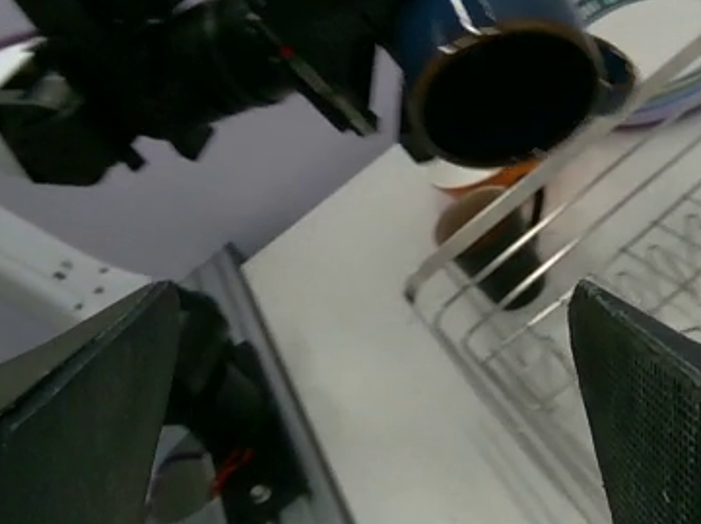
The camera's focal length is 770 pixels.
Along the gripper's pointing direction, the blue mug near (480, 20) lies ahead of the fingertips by 10.1 centimeters.
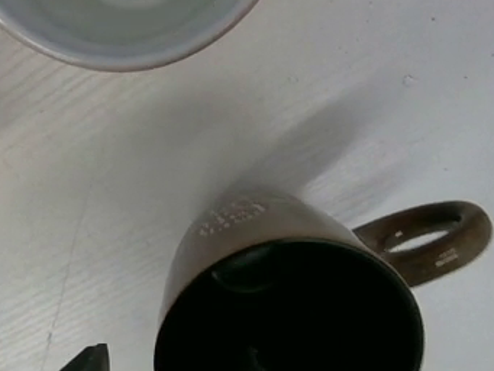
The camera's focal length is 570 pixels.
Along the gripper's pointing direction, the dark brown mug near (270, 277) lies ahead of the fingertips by 5.8 centimeters.
